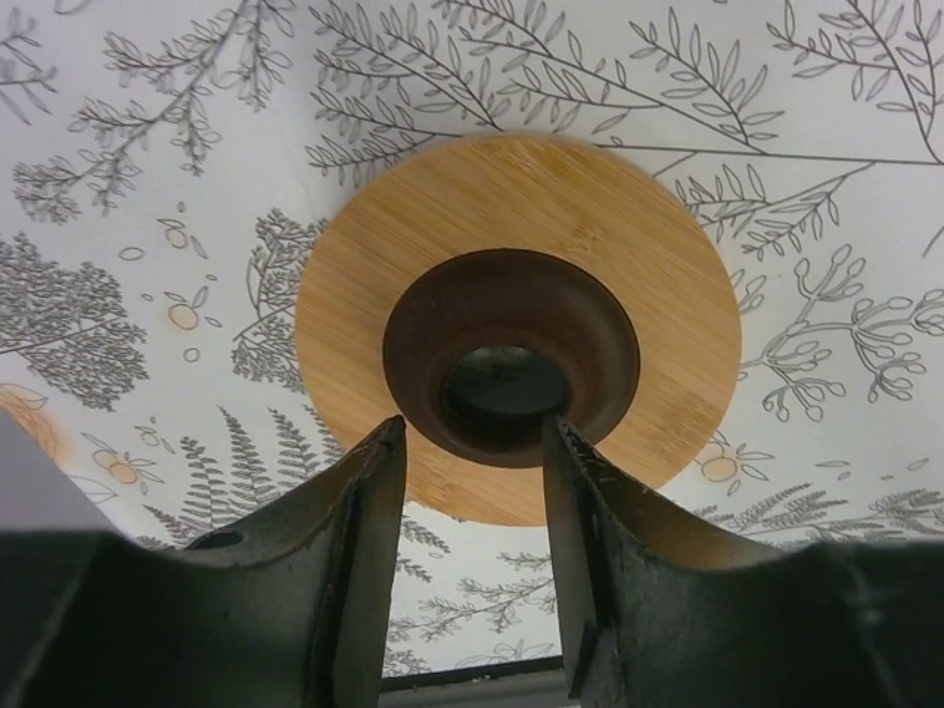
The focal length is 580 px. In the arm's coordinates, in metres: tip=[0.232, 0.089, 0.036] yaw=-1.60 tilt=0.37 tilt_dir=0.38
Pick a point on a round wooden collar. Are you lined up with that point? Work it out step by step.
Round wooden collar: at (558, 198)
Where the gripper would land: (484, 387)
Gap right in the image ≈ 0.017 m
Gap up in the image ≈ 0.056 m
Image right, in the arm's axes = (cos(yaw), sin(yaw)) = (cos(-1.60), sin(-1.60)) = (-0.029, -1.000)
Image up, in the arm's axes = (-sin(yaw), cos(yaw)) = (1.000, -0.029)
Move = gap right * image right + gap up * image up = 0.017 * (-0.029, -1.000) + 0.056 * (1.000, -0.029) = (0.056, -0.019) m
New position = tip + move = (0.232, 0.089) + (0.056, -0.019) = (0.288, 0.070) m
Length of the move = sqrt(0.056^2 + (-0.019)^2) = 0.059 m
Lined up (within 0.02 m)? 0.059 >= 0.02, so no
